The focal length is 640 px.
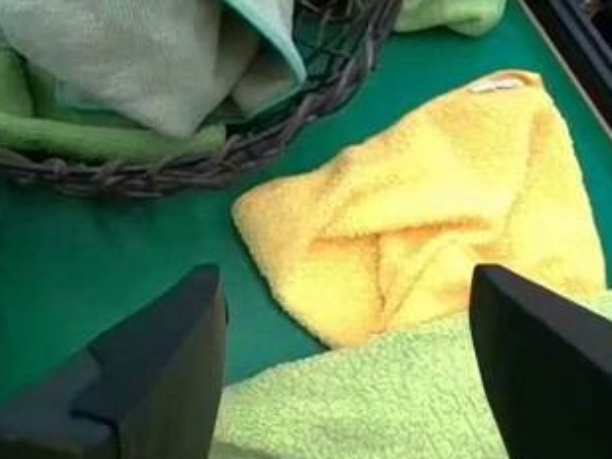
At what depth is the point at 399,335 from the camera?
1.044 ft

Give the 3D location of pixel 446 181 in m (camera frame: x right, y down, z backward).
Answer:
(0.082, -0.029, -0.377)

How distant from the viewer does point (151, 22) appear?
26.7 centimetres

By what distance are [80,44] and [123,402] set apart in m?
0.24

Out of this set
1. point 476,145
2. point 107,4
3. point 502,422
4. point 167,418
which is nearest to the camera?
point 167,418

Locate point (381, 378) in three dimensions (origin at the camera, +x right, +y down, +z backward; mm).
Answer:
(36, 71, -311)

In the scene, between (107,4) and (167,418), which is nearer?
(167,418)

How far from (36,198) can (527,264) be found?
0.920 ft

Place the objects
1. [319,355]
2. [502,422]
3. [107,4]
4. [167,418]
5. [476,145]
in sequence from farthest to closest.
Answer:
[476,145] > [319,355] > [107,4] > [502,422] > [167,418]

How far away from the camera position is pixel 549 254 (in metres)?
0.38

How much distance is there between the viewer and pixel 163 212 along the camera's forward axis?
0.36m

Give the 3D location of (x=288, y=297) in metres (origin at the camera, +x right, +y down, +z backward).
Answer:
(-0.010, 0.036, -0.342)

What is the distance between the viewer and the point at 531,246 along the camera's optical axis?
377 mm

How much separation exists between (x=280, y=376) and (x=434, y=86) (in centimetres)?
22.1

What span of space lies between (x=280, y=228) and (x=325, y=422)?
102 millimetres

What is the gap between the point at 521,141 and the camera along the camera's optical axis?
388 millimetres

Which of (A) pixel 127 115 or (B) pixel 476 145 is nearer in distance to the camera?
(A) pixel 127 115

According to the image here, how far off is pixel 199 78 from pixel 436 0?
197mm

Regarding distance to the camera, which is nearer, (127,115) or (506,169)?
(127,115)

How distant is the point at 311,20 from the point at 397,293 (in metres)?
0.18

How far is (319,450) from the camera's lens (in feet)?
0.96

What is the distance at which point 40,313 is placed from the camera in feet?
1.08

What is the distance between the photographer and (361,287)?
355 millimetres
